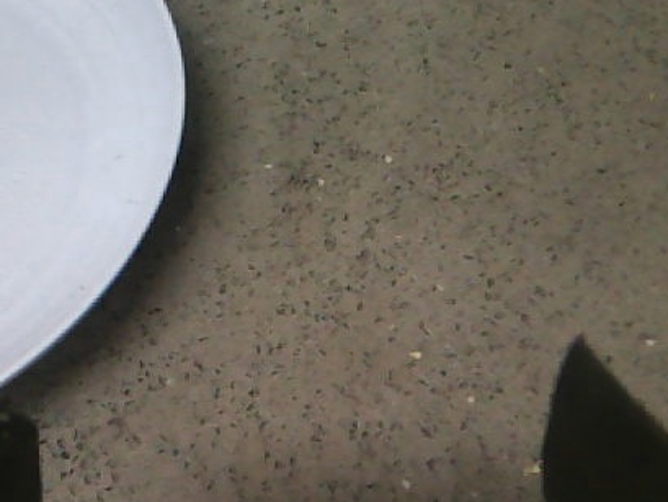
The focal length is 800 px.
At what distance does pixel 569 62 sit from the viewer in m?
0.307

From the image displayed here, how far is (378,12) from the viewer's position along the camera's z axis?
1.026ft

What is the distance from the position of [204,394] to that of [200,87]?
0.116 m

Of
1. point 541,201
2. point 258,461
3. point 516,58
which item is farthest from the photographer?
point 516,58

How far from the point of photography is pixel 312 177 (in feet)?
0.910

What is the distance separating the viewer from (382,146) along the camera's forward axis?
0.285 metres

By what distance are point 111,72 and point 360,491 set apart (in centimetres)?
16.4

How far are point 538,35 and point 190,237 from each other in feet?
0.507

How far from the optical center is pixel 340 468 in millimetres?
234

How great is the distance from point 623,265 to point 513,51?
92mm

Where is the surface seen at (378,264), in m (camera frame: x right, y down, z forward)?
(0.014, 0.004, 0.264)

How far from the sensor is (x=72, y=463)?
23.0 centimetres

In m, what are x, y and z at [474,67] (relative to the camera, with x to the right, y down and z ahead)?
(0.052, -0.068, 0.303)

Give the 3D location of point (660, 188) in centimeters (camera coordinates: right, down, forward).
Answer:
(11.0, -2.1, 28.4)

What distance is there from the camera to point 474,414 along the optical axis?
24.4 cm

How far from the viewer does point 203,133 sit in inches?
11.15

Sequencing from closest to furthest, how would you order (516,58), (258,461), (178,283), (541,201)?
(258,461) → (178,283) → (541,201) → (516,58)

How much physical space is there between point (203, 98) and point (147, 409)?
4.55 inches

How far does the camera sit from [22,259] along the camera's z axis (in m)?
0.251

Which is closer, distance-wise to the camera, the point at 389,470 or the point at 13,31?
the point at 389,470

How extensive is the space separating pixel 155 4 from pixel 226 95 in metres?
0.042

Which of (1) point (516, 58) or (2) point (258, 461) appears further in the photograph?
(1) point (516, 58)

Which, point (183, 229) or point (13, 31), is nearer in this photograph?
point (183, 229)
